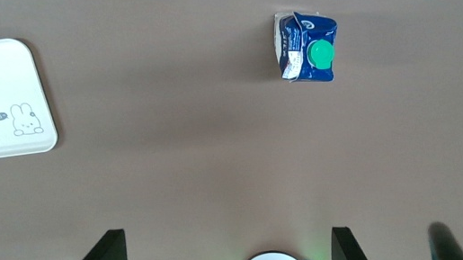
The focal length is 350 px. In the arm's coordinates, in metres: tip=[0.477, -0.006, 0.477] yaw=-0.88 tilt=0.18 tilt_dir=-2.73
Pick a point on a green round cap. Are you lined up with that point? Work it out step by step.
Green round cap: at (320, 50)
Spot straight below the gripper: (256, 62)
Offset right in the image ≈ 0.082 m
Offset up in the image ≈ 0.048 m
Image right, in the arm's axes = (cos(yaw), sin(yaw)) = (cos(-0.88), sin(-0.88)) = (0.637, -0.771)
Image up, in the arm's axes = (-sin(yaw), cos(yaw)) = (0.771, 0.637)
Move = offset right × image right + offset up × image up = 0.082 × (0.637, -0.771) + 0.048 × (0.771, 0.637) = (0.089, -0.033) m
Goal = tip + move = (0.477, -0.006) + (0.089, -0.033) = (0.566, -0.039) m
Distance to move = √(0.089² + (-0.033)²) = 0.095 m
Lined up (within 0.02 m)? 0.095 ≥ 0.02, so no
